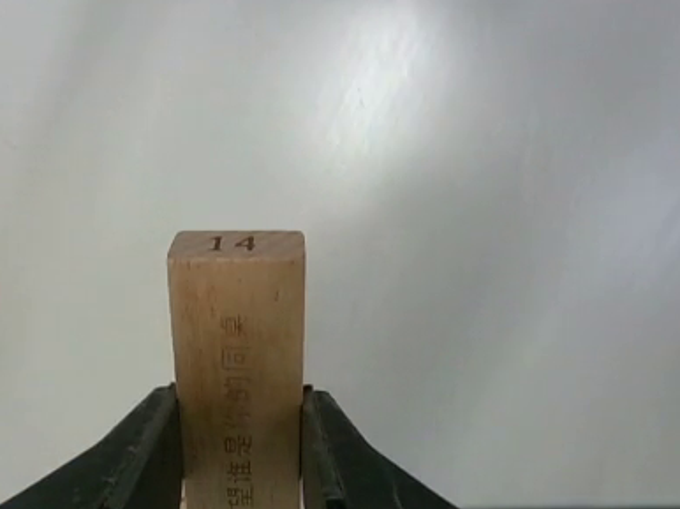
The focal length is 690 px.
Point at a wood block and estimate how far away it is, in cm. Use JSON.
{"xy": [236, 282], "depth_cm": 12.1}
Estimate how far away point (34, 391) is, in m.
0.312
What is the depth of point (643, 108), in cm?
25.0
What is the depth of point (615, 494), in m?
0.278
